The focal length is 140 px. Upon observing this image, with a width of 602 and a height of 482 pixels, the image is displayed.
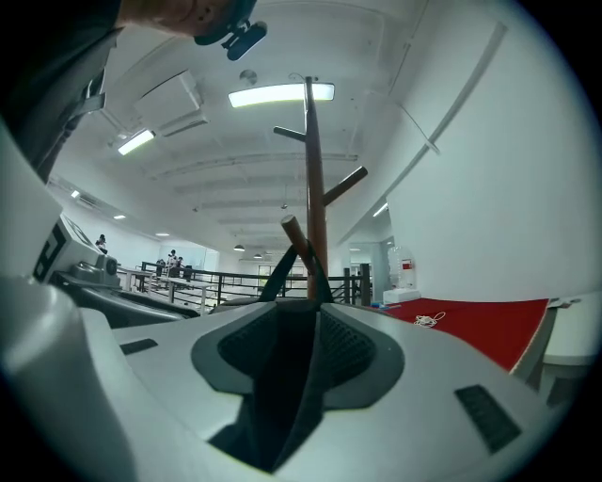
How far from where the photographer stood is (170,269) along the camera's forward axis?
242.1 cm

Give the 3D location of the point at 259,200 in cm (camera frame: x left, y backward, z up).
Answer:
(122.4, -433.8, 114.2)

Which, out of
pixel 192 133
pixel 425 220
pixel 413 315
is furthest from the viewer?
pixel 192 133

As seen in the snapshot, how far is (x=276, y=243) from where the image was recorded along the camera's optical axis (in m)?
5.56

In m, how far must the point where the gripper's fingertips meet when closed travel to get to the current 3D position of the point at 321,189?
0.20

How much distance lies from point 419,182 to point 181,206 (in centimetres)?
612.0

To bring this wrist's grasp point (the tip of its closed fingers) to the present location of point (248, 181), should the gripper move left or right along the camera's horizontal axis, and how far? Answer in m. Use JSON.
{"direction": "left", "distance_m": 1.317}

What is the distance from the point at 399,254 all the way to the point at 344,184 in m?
1.53

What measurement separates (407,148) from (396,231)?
3.414 ft

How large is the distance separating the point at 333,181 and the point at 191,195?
4.52 metres

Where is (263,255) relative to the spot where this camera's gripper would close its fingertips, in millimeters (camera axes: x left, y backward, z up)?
(1326, -5348, -668)

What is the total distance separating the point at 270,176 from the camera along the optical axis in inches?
136.92

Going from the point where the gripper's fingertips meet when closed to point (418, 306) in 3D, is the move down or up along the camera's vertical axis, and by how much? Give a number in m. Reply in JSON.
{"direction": "down", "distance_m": 0.489}

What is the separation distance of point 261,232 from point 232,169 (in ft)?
8.77

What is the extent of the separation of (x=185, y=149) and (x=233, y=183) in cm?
151.3

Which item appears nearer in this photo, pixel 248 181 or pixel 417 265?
pixel 417 265

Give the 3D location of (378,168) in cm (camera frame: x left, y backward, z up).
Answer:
(-129.1, -197.8, 109.2)

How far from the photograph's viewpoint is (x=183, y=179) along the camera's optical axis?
3.32m

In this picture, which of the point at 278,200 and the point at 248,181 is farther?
the point at 278,200

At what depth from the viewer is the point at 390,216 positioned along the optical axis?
181.5 cm

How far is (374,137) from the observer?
1.94m

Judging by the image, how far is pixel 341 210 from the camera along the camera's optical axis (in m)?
4.09

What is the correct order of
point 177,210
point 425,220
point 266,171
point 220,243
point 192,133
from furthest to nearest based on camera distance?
point 220,243 → point 177,210 → point 266,171 → point 192,133 → point 425,220

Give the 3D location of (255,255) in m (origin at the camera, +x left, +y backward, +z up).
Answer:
(1.641, -5.339, -0.711)

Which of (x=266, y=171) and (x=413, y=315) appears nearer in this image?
(x=413, y=315)

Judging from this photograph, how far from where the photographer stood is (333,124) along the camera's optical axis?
2.13m

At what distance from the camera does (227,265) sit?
5.17 m
